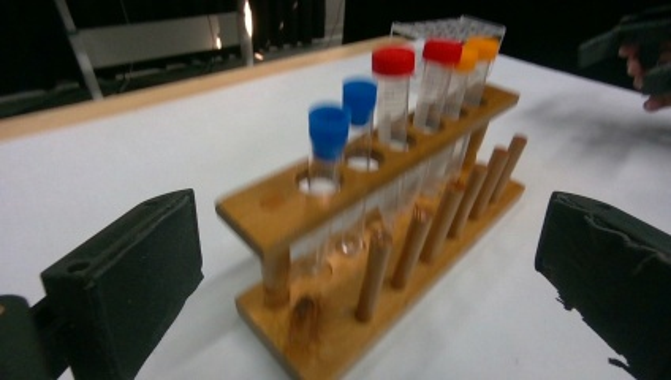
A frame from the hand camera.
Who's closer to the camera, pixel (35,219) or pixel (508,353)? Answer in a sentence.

Pixel (508,353) is closer to the camera.

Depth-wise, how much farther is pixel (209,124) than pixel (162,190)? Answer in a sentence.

I'd say 9.1 cm.

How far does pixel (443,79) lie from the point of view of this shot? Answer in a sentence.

The camera is 19.1 cm from pixel (443,79).

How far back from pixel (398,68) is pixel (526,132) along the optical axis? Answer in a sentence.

It's 24.1 cm deeper.

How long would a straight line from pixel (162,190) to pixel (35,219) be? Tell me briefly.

Close to 8.4 cm.

